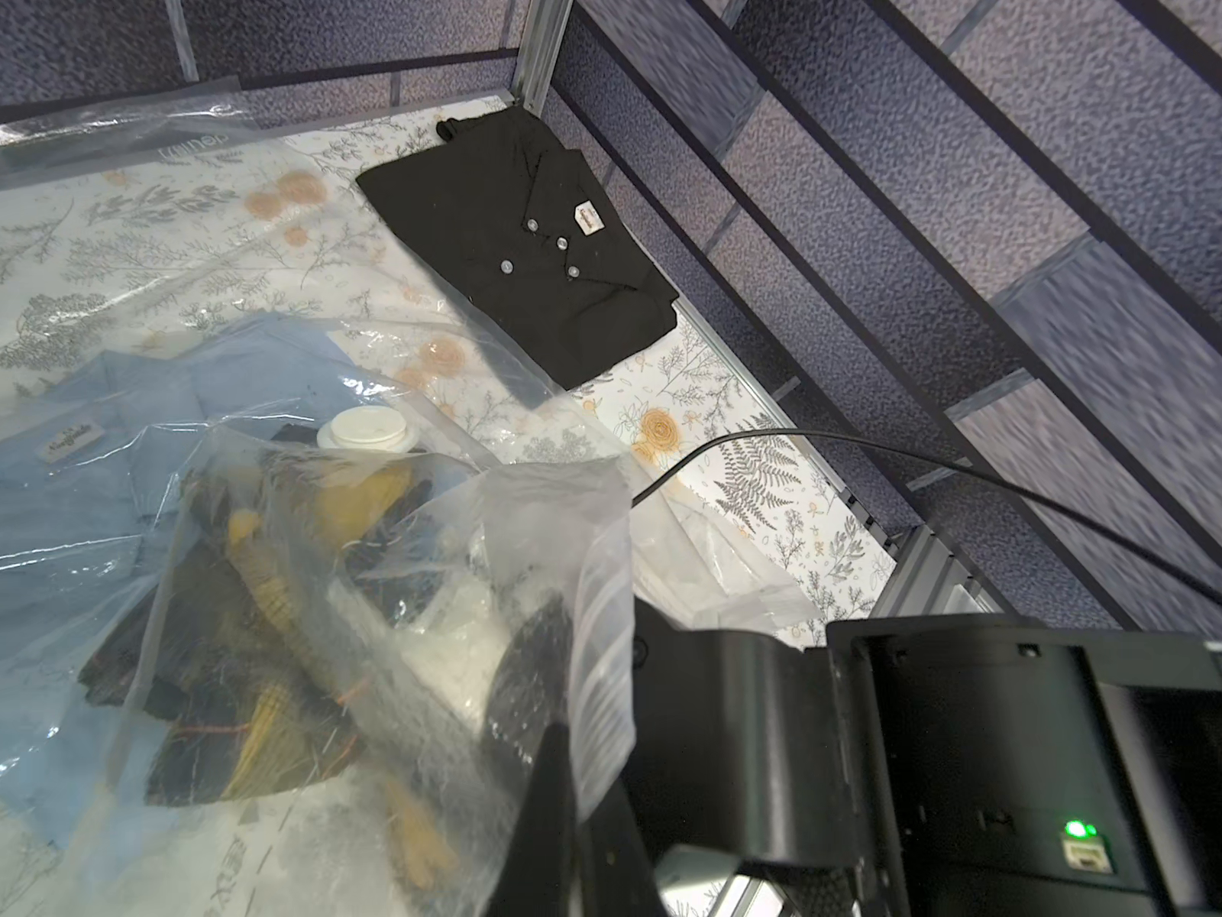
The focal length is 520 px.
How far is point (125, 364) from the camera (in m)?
0.352
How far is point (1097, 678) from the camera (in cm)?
11.2
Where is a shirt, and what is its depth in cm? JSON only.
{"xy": [493, 205], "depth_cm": 53.3}
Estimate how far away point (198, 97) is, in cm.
45.3
